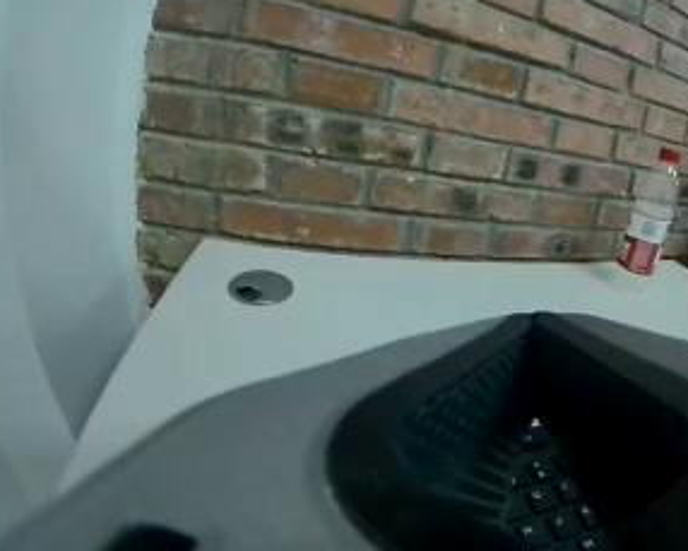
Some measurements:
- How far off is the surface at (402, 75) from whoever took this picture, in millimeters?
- 397mm
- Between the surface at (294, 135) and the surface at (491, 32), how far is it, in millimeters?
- 280mm
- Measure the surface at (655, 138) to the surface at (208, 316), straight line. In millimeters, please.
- 669mm
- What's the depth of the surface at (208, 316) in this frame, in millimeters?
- 381mm
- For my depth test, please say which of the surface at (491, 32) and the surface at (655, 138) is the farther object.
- The surface at (655, 138)
